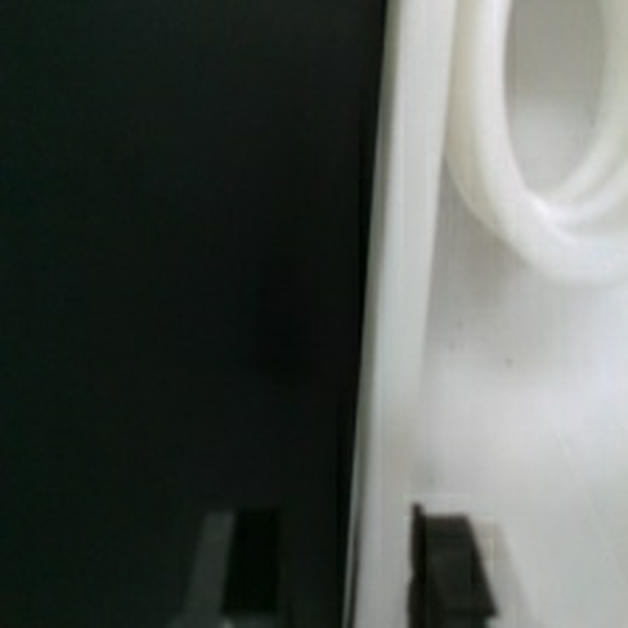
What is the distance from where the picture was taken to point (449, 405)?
0.094 m

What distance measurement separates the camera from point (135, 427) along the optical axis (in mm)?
99

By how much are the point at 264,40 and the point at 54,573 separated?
0.085 metres

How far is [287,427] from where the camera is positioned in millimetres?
97

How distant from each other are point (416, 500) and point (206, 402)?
0.155 ft

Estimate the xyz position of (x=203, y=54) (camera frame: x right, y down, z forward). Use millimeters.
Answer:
(-23, -28, 87)

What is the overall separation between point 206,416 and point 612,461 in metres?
0.087

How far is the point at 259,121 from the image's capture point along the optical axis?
0.290 feet

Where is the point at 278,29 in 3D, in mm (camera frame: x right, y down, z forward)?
(-8, -30, 86)

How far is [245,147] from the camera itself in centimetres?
8.9

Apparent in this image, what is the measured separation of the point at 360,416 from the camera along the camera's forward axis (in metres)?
0.095

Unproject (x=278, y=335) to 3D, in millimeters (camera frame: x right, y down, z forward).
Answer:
(-8, 3, 94)

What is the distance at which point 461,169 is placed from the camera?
83mm

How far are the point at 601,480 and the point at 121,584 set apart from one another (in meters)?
0.108

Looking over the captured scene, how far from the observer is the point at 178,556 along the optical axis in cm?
10.2

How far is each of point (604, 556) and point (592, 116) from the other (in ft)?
0.175

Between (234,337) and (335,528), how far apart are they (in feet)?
0.108

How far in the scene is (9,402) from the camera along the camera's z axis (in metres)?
0.100
